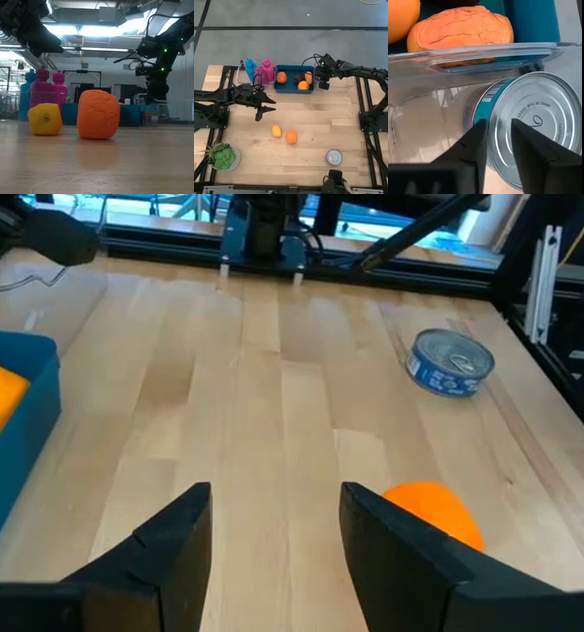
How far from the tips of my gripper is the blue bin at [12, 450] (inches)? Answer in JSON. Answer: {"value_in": 9.6}
